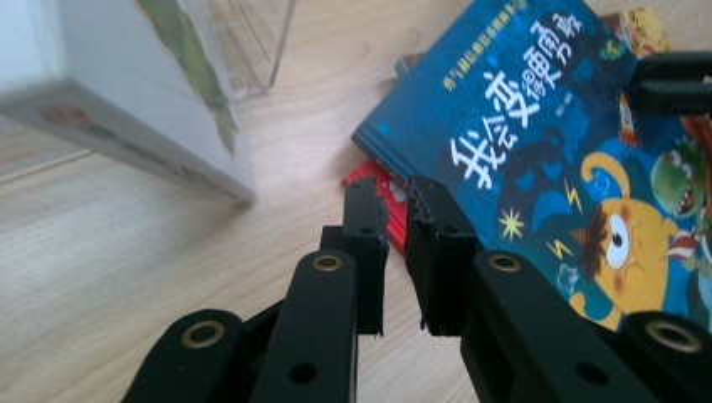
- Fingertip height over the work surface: 0.092m
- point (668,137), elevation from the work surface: 0.028m
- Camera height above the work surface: 0.194m
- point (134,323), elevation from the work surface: 0.000m
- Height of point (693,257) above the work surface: 0.029m
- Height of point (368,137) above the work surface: 0.028m
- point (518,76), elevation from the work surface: 0.028m
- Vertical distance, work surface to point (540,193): 0.029m
